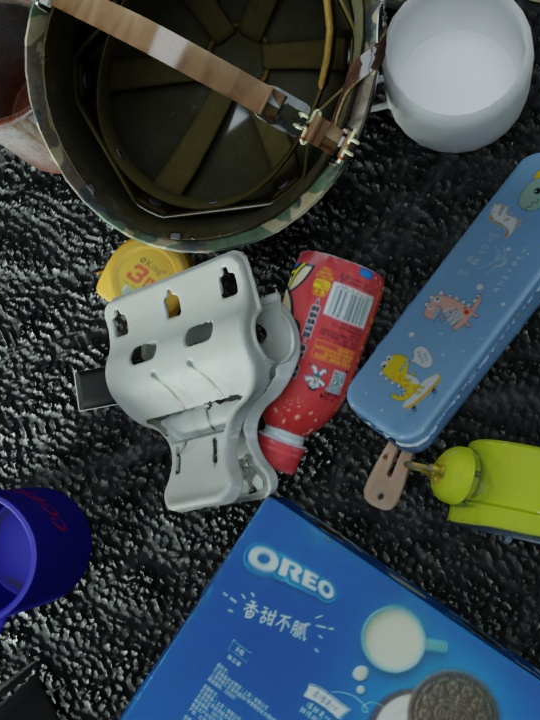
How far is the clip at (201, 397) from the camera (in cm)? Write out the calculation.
Opposite edges: (209, 259), (207, 508)
Actual span ≈ 15.3 cm
Span in the image = √((209 - 207)² + (508 - 259)²) = 249 px
Focal length ≈ 920 px
Depth = focal length · actual span / span in the image = 920 · 15.3 / 249 = 56.5 cm
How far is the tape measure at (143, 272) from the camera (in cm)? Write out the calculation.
Opposite edges: (97, 292), (186, 254)
Actual span ≈ 6.6 cm
Span in the image = √((186 - 97)² + (292 - 254)²) = 97 px
Depth = focal length · actual span / span in the image = 920 · 6.6 / 97 = 62.6 cm
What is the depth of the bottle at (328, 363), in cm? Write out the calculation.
Opposite edges: (345, 259), (275, 470)
Actual span ≈ 14.2 cm
Span in the image = √((345 - 275)² + (470 - 259)²) = 222 px
Depth = focal length · actual span / span in the image = 920 · 14.2 / 222 = 58.8 cm
